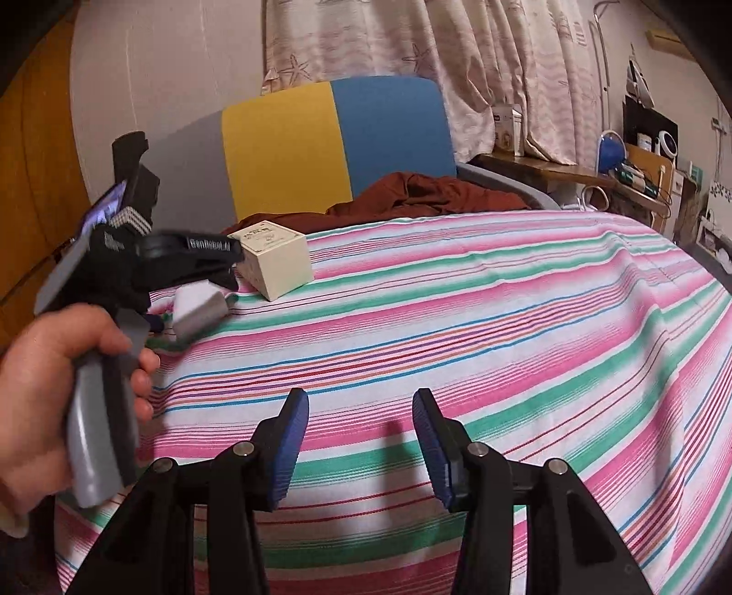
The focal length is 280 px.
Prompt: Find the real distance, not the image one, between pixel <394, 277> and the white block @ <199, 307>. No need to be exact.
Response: 188 millimetres

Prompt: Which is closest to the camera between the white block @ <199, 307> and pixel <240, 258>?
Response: pixel <240, 258>

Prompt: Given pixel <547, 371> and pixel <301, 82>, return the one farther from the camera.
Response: pixel <301, 82>

